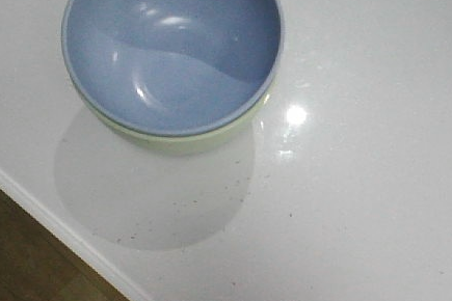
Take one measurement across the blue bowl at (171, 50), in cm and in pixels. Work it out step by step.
True size ≈ 13.0 cm
Opposite edges: (63, 52), (278, 52)
Size in pixels = 278 - 63 = 215 px
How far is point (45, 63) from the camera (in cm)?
38.9
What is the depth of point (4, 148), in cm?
36.0
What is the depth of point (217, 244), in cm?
33.8
